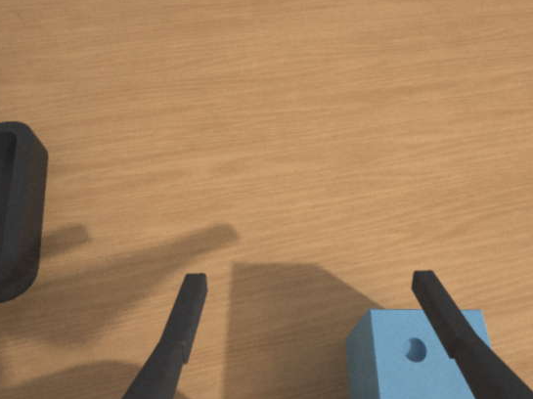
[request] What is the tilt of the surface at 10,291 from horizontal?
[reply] about 90 deg
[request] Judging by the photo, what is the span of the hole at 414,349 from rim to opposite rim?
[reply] about 0.3 inches
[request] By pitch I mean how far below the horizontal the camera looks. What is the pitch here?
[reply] about 58 deg
